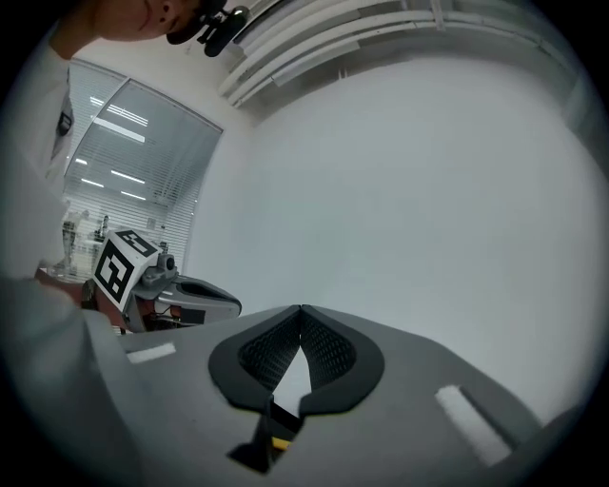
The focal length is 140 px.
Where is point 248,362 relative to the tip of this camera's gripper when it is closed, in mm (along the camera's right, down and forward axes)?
(-20, 4, -53)

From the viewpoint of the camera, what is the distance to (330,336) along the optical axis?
7.0 cm

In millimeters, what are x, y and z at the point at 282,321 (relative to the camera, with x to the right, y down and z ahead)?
(-14, 49, 81)

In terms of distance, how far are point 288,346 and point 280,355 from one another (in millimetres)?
10

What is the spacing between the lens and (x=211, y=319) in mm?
141

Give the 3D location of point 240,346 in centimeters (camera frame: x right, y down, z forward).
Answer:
(-2.9, 4.7, 5.3)

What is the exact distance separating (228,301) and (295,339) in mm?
122

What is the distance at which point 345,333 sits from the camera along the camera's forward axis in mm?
66

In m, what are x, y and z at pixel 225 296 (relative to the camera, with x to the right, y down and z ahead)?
(-0.115, 0.078, 0.182)

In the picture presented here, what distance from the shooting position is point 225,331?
0.063 meters

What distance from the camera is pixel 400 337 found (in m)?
0.059

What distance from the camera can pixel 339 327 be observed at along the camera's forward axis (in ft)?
0.236

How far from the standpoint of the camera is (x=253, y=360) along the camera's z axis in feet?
0.184

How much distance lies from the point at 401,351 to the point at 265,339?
0.067 meters

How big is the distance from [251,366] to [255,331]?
18 millimetres

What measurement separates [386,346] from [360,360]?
1.8 cm

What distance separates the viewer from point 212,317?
142mm

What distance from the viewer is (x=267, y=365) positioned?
65mm
